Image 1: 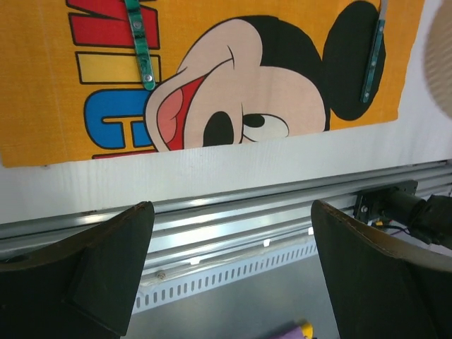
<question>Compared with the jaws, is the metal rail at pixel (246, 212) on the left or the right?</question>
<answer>right</answer>
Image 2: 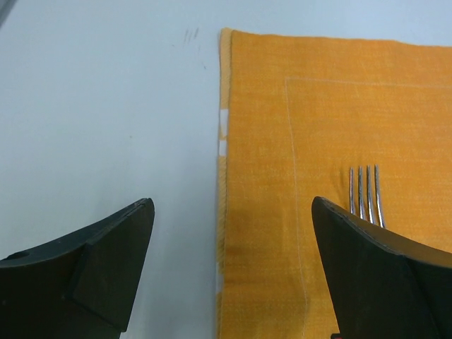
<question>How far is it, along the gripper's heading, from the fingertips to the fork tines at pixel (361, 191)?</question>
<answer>1.3 inches</answer>
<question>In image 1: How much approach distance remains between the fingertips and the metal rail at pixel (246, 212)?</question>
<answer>5.1 inches</answer>
